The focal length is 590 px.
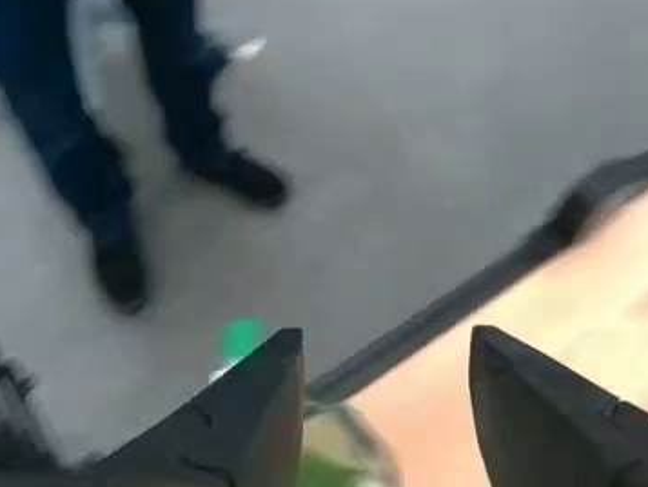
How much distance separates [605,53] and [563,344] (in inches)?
62.97

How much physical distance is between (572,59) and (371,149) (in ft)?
2.278

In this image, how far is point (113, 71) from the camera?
1.588m

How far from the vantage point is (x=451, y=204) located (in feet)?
4.653

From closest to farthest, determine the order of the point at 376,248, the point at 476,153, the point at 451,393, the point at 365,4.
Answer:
the point at 451,393, the point at 376,248, the point at 476,153, the point at 365,4

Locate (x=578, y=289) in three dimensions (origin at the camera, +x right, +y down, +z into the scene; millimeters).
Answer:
(175, 32, 401)

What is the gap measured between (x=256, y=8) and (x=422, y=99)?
571 mm

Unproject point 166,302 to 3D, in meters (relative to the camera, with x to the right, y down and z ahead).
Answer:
(-0.339, 0.127, 1.270)

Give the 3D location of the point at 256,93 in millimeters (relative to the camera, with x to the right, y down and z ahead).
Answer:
(-177, -397, 1571)

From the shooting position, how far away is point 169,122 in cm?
128.9

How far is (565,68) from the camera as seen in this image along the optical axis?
5.452 feet

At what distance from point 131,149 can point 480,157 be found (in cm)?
87.3

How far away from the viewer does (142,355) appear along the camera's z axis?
1.213 meters

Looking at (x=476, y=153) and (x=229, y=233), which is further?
(x=476, y=153)

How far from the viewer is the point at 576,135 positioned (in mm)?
1540

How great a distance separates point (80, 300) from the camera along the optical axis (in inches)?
49.91

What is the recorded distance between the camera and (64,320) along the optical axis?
1.244 m

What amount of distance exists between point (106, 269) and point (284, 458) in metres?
1.244

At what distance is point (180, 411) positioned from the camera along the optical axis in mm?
70

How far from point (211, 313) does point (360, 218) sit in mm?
407

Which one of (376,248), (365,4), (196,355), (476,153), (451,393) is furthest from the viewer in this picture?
(365,4)

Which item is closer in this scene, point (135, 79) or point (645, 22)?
point (135, 79)

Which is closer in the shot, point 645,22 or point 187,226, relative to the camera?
point 187,226
